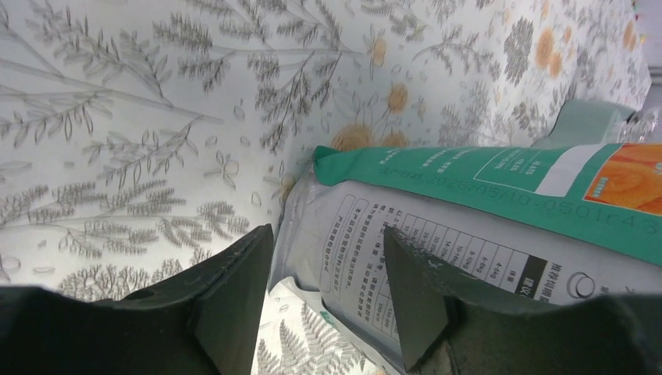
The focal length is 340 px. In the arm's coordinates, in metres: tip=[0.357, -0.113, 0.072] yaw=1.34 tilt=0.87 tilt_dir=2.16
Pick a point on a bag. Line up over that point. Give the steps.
Bag: pixel (539, 218)
Spot straight below the gripper: (261, 200)
Offset right in the picture: about 0.038 m
Offset up in the picture: about 0.018 m (measured parallel to the ground, though from here the point appears below the landing spot)
Picture right, in the arm's axes = (cos(yaw), sin(yaw)) = (cos(1.34), sin(1.34)) = (0.229, 0.973)
Picture up, in the arm's axes = (-sin(yaw), cos(yaw)) = (-0.973, 0.229)
Move = offset right * picture right + offset up * picture up = 0.038 * (0.229, 0.973) + 0.018 * (-0.973, 0.229) = (-0.009, 0.041) m
New position = tip + move = (0.357, -0.113) + (-0.009, 0.041) = (0.348, -0.072) m
Length of the move = sqrt((-0.009)^2 + 0.041^2) = 0.042 m
Lined up before the move (within 0.02 m)? 0.042 >= 0.02, so no
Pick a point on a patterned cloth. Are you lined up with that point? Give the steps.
Patterned cloth: pixel (176, 99)
Spot straight below the gripper: (261, 200)
Offset right in the picture: about -0.041 m
Offset up in the picture: about 0.057 m
Picture right, in the arm's axes = (cos(yaw), sin(yaw)) = (cos(1.34), sin(1.34)) = (0.229, 0.973)
Picture up, in the arm's axes = (-sin(yaw), cos(yaw)) = (-0.973, 0.229)
Move = offset right * picture right + offset up * picture up = -0.041 * (0.229, 0.973) + 0.057 * (-0.973, 0.229) = (-0.065, -0.027) m
New position = tip + move = (0.357, -0.113) + (-0.065, -0.027) = (0.292, -0.140) m
Length of the move = sqrt((-0.065)^2 + (-0.027)^2) = 0.070 m
Lined up (within 0.02 m)? 0.070 >= 0.02, so no
